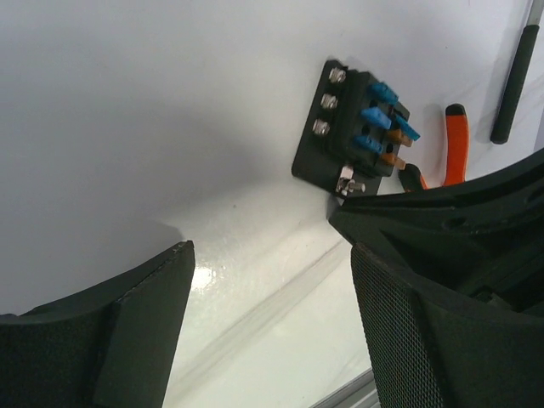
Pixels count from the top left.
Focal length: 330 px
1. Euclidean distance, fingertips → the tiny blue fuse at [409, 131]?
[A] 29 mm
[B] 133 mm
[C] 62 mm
B
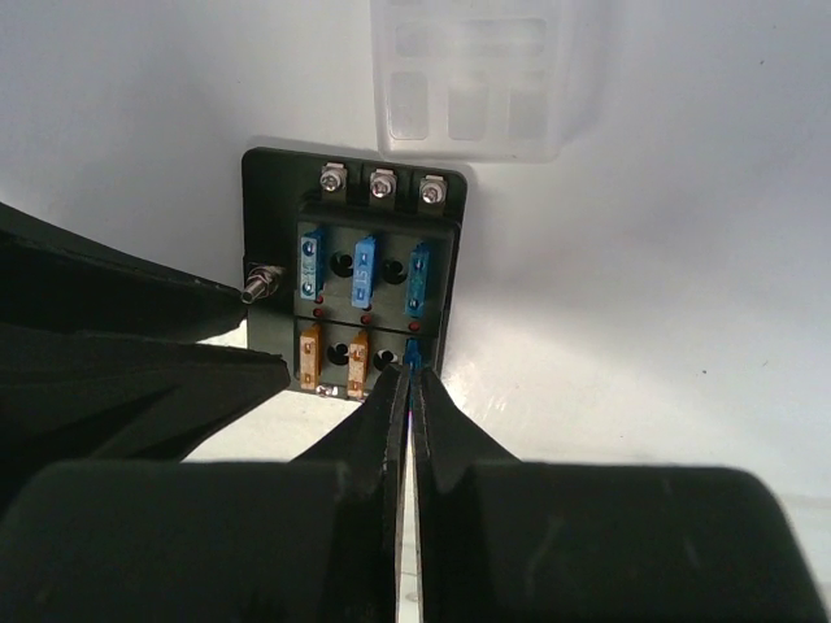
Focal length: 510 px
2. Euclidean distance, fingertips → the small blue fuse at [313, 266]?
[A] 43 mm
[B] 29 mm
A
